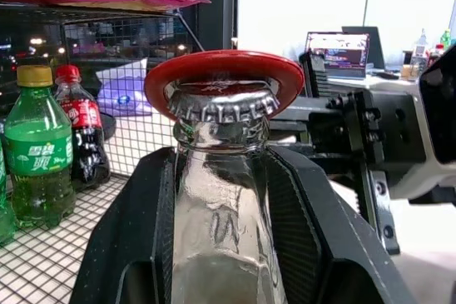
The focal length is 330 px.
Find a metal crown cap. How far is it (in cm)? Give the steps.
Location: (220, 101)
Opposite edges: (169, 102), (278, 102)
Size in pixels = 278 − 169 = 109 px
Actual size ≈ 2.9 cm
Distance from the camera = focal length × actual size / size in pixels = 330 × 2.9 / 109 = 8.8 cm
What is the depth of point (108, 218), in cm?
6.8
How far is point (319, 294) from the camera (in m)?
0.061
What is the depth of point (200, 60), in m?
0.083
